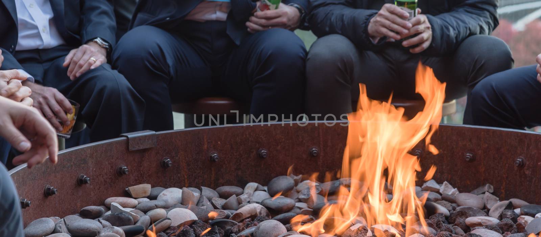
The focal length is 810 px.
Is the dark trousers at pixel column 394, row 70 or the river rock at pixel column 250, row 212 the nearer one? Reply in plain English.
The river rock sits closer.
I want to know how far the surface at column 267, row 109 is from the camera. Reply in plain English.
Roughly 2.06 meters from the viewpoint.
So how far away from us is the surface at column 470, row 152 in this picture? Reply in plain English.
1.82 meters, roughly.
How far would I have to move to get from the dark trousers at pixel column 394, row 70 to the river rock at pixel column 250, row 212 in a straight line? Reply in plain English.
Approximately 0.67 meters.
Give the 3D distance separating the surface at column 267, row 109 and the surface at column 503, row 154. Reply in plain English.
Roughly 0.60 meters.
